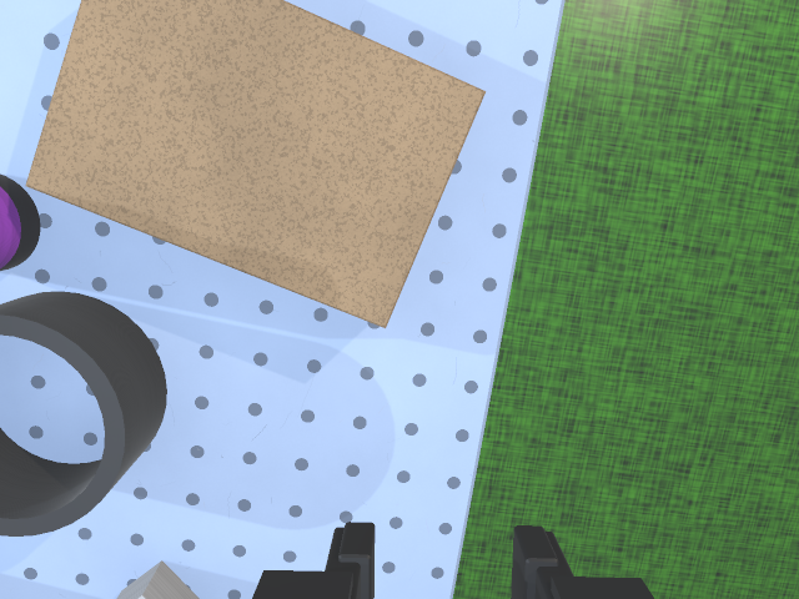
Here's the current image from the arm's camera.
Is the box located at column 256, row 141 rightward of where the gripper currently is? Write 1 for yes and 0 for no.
0
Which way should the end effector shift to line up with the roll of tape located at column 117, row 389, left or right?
Left.
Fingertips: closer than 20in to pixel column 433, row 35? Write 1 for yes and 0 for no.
1
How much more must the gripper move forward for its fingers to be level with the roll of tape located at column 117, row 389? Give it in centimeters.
Approximately 9.4cm.
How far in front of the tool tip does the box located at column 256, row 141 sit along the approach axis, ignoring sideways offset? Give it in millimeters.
Approximately 99mm.
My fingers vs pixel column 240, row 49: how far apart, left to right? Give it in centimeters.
7.0cm to the left.
